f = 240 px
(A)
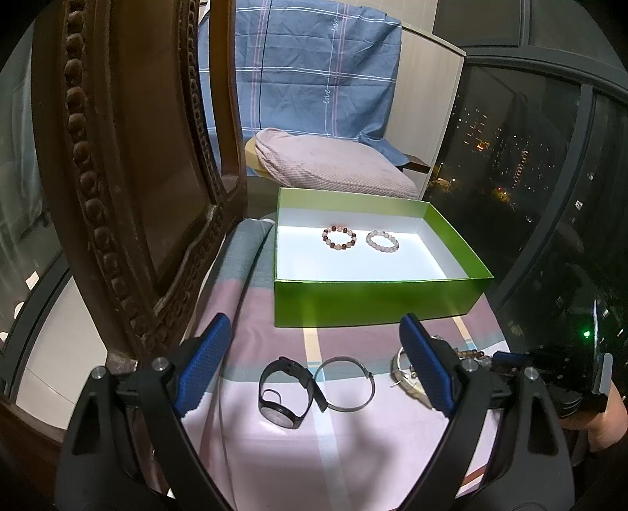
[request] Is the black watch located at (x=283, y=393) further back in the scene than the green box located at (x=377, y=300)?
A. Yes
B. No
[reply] B
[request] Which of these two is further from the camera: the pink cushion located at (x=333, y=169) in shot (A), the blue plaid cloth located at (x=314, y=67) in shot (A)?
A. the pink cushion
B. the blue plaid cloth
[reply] B
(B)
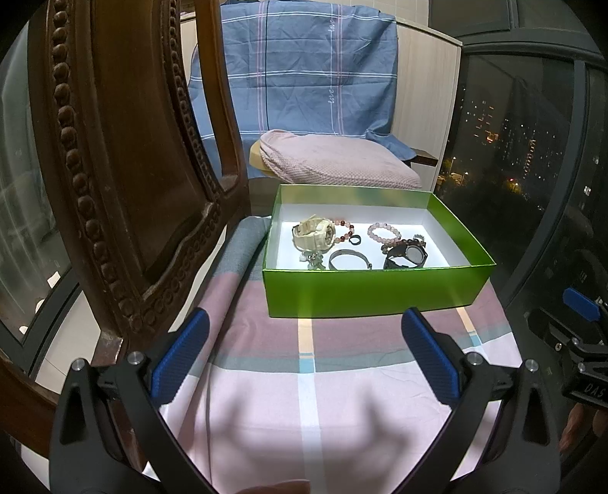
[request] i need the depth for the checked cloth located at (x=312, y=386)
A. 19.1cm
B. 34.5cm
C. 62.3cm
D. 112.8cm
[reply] A
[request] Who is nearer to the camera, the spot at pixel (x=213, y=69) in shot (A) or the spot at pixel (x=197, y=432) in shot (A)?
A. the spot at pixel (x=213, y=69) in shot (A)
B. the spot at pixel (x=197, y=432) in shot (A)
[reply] B
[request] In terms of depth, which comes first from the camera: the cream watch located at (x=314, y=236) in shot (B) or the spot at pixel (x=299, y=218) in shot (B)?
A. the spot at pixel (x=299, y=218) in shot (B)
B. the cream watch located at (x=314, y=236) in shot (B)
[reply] B
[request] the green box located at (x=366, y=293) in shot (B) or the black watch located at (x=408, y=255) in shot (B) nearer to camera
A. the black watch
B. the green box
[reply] B
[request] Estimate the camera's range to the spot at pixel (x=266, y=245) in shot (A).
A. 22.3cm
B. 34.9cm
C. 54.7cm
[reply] B
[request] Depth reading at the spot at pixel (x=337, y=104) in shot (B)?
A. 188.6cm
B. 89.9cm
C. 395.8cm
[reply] B
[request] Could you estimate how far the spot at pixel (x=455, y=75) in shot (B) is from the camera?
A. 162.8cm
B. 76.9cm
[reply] B
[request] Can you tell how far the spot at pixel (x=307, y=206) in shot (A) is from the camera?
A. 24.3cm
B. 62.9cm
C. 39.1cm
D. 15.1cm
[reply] C
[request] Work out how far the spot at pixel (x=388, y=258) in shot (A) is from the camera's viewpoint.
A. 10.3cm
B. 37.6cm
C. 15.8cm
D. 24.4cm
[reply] B
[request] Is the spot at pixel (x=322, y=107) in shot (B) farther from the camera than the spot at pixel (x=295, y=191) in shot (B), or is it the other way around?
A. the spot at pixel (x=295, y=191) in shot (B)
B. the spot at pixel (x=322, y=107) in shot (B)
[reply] B
